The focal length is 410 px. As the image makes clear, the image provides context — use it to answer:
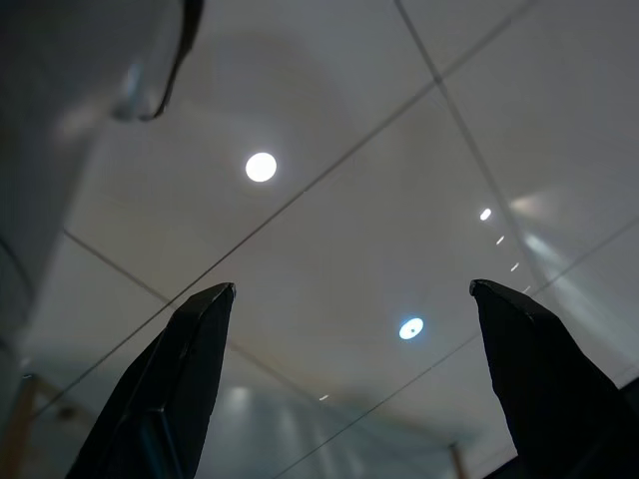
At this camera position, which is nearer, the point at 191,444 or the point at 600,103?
the point at 191,444

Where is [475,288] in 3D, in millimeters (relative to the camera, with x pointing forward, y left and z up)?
(115, -44, -15)

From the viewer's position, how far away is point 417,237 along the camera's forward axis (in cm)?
82.7

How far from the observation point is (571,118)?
803mm

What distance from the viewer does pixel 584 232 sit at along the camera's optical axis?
88.4 cm

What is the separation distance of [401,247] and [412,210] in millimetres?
82

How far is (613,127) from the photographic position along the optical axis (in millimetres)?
824

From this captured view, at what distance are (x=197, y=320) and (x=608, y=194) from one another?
39.99 inches

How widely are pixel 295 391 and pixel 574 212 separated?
2.392ft

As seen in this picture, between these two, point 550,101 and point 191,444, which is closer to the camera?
point 191,444

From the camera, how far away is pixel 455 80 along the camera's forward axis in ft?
2.41

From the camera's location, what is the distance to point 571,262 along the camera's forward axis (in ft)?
2.98

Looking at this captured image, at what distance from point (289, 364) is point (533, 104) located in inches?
28.72

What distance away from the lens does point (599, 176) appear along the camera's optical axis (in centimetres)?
84.7

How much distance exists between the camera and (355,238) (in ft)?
2.65

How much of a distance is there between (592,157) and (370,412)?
0.75m

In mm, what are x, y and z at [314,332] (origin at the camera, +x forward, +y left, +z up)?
(865, 11, -210)

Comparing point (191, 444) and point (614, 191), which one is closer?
point (191, 444)

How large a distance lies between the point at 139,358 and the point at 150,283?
0.75 metres

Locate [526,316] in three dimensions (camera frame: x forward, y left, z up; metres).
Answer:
(0.085, -0.044, -0.017)

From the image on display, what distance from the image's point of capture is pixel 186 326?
0.08m
